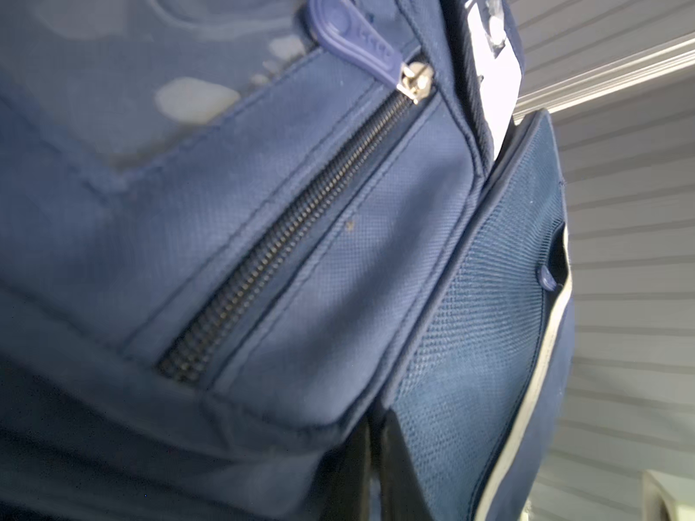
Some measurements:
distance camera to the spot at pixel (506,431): 16 cm
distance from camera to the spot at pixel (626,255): 49 cm
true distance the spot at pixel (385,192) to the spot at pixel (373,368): 5 cm
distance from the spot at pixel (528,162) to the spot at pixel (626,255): 53 cm
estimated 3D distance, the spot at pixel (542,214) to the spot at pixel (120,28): 21 cm
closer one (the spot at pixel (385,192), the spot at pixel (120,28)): The spot at pixel (120,28)
